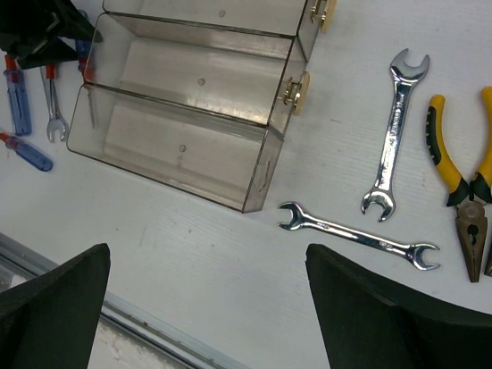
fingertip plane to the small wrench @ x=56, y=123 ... 316 mm
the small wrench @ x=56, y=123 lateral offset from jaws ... 207 mm left
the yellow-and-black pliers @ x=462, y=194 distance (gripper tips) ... 256 mm
